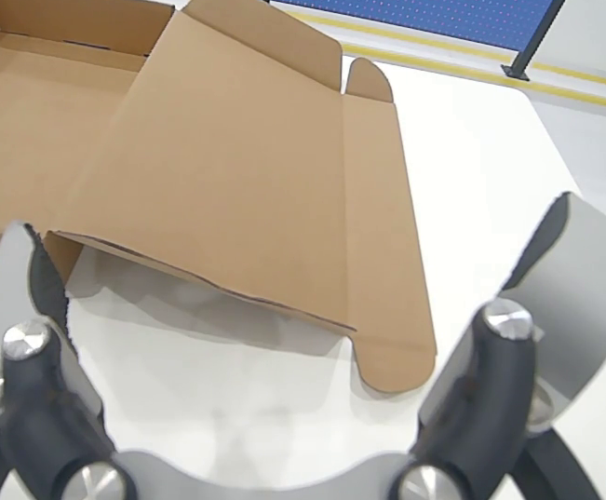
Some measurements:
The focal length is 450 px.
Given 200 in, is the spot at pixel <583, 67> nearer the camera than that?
Yes.
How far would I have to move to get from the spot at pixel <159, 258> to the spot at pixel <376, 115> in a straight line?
Approx. 12.7 in.
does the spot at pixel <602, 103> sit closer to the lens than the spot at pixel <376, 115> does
No.
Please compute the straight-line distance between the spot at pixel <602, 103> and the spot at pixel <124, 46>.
Approx. 108.5 in.
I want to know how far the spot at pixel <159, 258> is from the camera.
Approx. 10.5 in.
